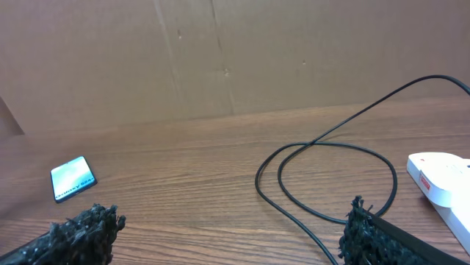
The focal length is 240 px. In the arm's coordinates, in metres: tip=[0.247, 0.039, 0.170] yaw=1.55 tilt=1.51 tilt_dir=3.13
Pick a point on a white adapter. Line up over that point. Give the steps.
White adapter: at (438, 169)
Going straight down, the gripper lands: below the image
Error right in the image ≈ 0.214 m
Error up in the image ≈ 0.150 m
Image right, in the arm's axes = (cos(yaw), sin(yaw)) = (cos(1.55), sin(1.55)) = (0.021, 1.000)
Image up, in the arm's axes = (-sin(yaw), cos(yaw)) = (-1.000, 0.021)
Move = error right × image right + error up × image up = 0.214 × (0.021, 1.000) + 0.150 × (-1.000, 0.021) = (-0.146, 0.217) m
New position = tip + move = (0.247, 0.039) + (-0.146, 0.217) = (0.101, 0.256) m
Length of the move = √((-0.146)² + 0.217²) = 0.262 m
Lined up before moving (within 0.02 m)? 0.262 ≥ 0.02, so no
